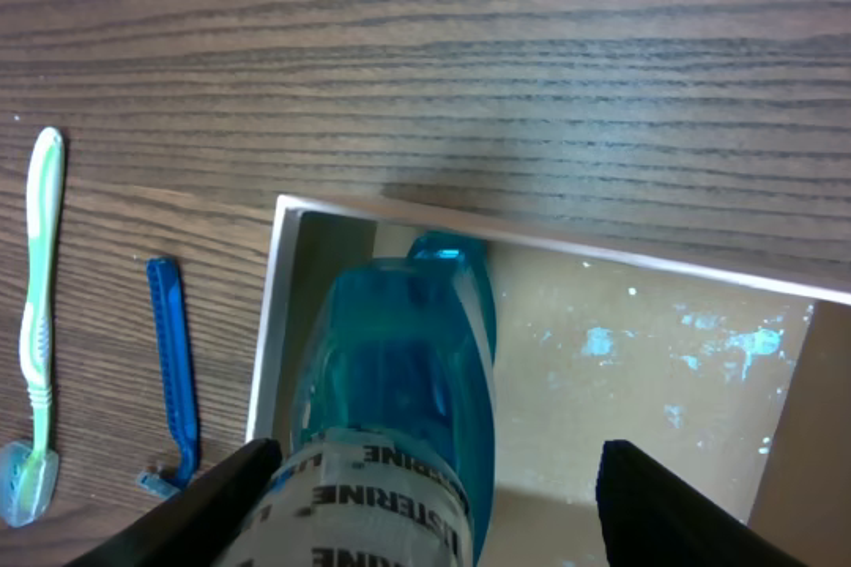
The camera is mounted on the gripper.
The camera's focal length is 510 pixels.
| gap fingertips the toothbrush seen at column 24, row 471 | 9.9in |
